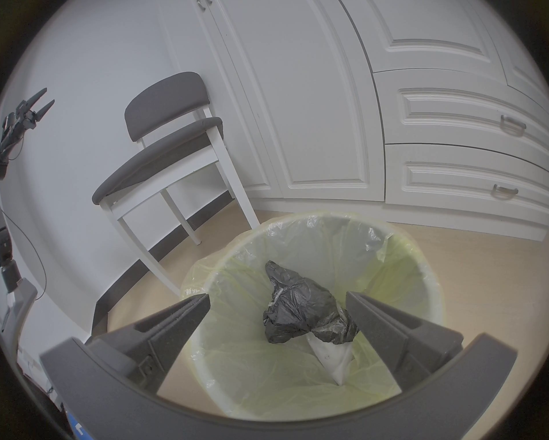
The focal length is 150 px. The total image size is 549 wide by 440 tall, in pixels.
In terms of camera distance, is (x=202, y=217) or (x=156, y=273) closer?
(x=156, y=273)

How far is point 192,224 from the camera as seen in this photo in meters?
0.919

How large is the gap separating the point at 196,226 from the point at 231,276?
2.927 ft

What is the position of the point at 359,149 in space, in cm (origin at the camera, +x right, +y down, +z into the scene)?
(24.1, -19.7, 36.4)

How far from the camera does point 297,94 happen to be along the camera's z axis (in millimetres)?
357

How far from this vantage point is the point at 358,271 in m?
0.170

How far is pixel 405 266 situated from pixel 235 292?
0.646 ft

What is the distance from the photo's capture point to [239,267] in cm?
19.5

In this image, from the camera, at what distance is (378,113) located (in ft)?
0.898

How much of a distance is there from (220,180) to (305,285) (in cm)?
102.5

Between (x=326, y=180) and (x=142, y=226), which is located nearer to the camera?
(x=326, y=180)

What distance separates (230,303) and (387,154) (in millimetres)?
481

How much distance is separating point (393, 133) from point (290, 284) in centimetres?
42.3

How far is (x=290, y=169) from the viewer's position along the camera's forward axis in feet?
1.796

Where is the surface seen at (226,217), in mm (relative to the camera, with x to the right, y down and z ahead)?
(-303, -13, 925)

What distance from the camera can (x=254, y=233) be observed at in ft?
0.690

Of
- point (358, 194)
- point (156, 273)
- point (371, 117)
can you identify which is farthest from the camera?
point (358, 194)

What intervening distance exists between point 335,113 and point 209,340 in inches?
20.49

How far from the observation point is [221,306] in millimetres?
160

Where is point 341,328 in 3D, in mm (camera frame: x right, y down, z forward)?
(95, 152, 171)

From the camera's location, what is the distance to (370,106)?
0.903 ft

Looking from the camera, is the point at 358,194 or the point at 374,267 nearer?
the point at 374,267

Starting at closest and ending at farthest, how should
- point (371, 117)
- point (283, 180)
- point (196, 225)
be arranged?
point (371, 117) < point (283, 180) < point (196, 225)
